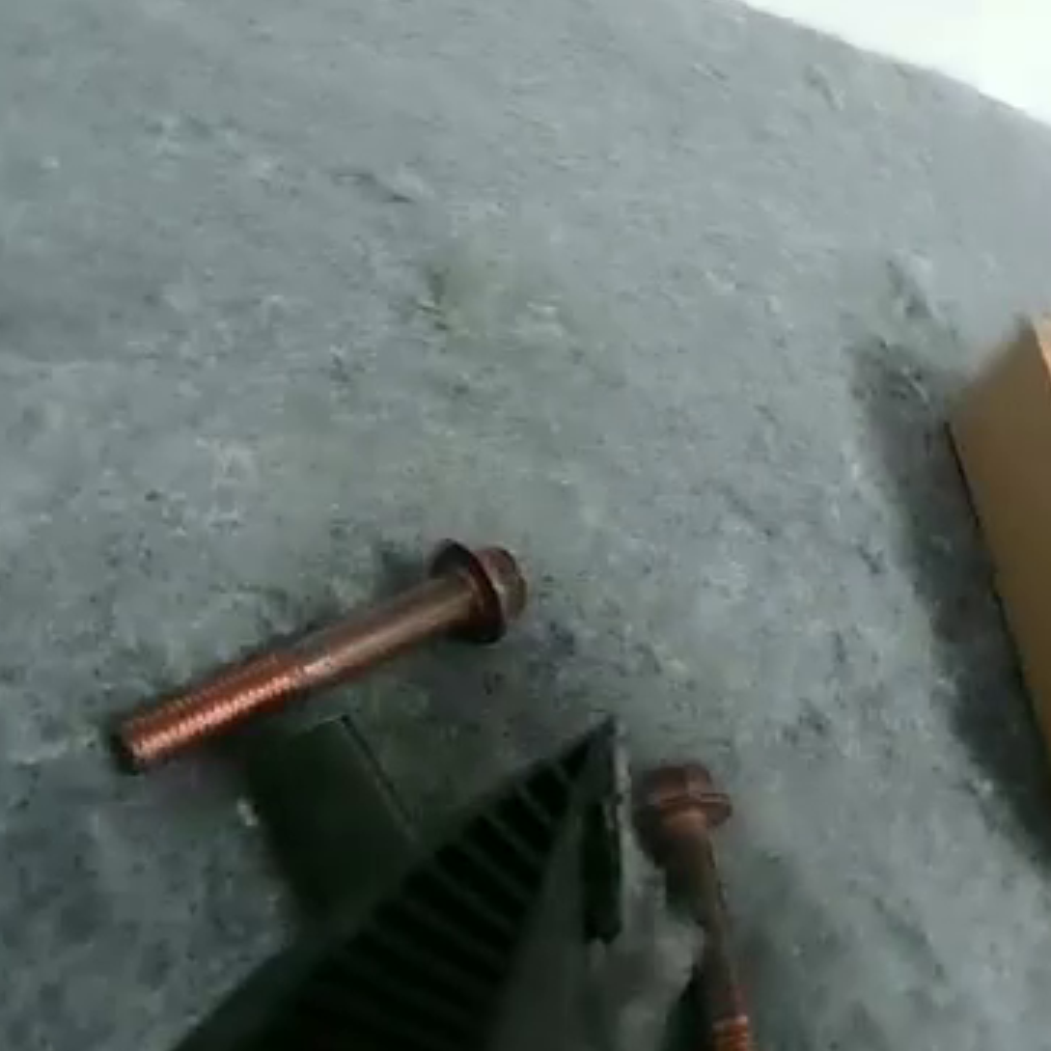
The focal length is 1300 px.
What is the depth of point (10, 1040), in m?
0.168
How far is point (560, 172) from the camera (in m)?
0.361
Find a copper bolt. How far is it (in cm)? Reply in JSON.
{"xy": [473, 594], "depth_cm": 23.7}
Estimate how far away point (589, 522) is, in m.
0.279
